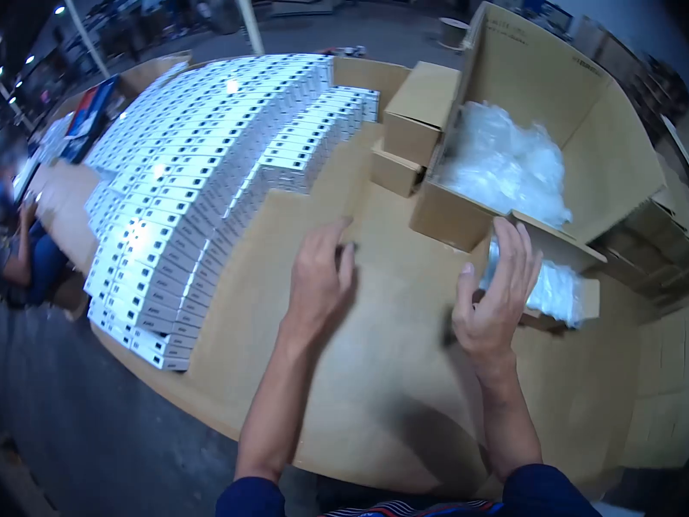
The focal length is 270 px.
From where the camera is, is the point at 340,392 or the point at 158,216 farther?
the point at 340,392

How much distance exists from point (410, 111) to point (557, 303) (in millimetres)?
401

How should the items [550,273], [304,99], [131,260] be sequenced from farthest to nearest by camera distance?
[304,99] > [550,273] > [131,260]

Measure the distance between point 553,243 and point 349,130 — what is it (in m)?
0.479

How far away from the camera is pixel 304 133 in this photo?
487 millimetres

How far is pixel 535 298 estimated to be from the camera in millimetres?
350

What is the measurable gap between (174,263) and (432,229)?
1.437ft

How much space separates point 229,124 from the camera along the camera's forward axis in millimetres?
391

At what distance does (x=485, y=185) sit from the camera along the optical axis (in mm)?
379

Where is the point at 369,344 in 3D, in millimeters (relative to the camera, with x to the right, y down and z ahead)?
(42, 143, 426)

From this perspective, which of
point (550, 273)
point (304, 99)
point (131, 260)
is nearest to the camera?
point (131, 260)

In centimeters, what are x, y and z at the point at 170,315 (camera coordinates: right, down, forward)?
(-27.6, 9.1, 34.8)

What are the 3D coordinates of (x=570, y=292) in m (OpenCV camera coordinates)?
(0.399, 0.060, 0.340)

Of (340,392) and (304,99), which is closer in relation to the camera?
(340,392)

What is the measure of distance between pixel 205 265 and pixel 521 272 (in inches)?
18.51

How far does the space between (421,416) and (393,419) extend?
46 millimetres

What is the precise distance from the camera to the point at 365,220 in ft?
1.652

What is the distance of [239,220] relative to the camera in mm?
477

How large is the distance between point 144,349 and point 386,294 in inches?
17.44

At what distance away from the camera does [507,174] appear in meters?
0.395

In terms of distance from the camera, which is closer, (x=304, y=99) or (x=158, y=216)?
(x=158, y=216)

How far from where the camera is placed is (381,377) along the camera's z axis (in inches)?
15.70

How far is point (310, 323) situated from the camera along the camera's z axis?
332 mm
